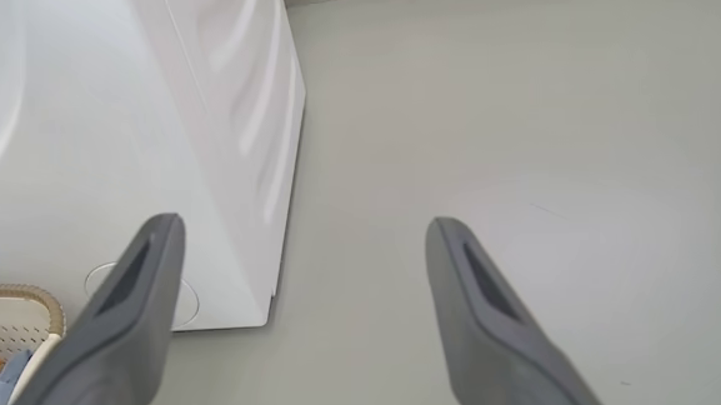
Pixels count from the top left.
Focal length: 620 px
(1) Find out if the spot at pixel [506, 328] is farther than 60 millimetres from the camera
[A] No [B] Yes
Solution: B
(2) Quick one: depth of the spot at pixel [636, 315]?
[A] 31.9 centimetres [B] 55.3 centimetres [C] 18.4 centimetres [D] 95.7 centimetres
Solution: B
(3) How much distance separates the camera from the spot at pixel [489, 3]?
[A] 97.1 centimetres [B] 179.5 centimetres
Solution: A
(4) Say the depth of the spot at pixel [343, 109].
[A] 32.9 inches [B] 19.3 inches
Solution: A
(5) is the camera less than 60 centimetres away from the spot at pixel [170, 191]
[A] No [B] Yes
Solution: B
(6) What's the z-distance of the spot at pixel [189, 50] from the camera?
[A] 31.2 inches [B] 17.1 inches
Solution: B
